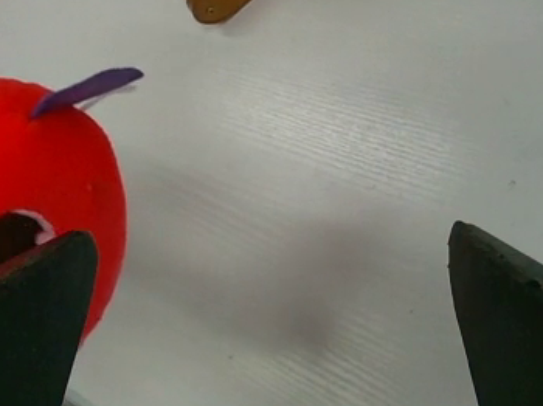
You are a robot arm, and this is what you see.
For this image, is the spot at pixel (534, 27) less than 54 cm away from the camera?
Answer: Yes
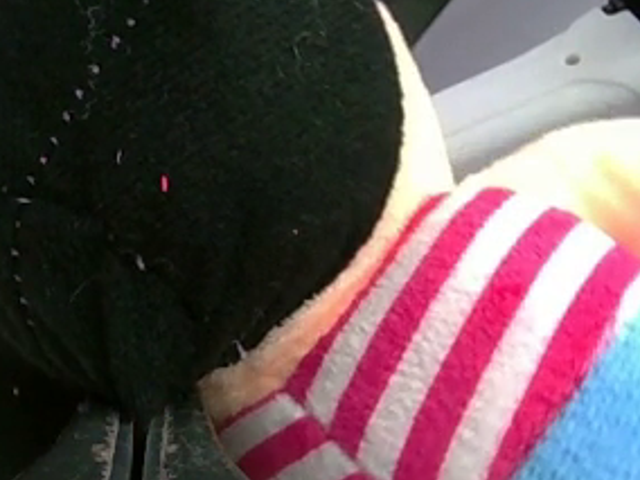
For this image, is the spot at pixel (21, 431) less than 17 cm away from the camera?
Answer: Yes
